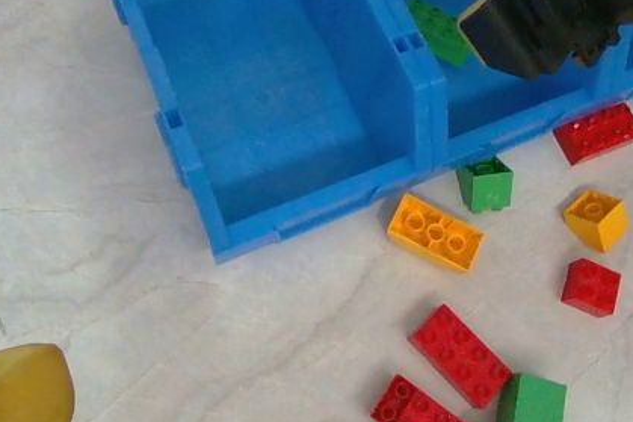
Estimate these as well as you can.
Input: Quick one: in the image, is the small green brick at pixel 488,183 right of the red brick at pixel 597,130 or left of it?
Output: left
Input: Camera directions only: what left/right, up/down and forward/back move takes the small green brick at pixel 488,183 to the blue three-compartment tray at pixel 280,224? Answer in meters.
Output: left: 0.143 / down: 0.022 / back: 0.063
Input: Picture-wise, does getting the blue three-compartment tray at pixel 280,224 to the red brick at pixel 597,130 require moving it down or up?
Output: up
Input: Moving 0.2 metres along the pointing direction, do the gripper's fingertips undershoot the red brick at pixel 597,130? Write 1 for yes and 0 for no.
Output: 1
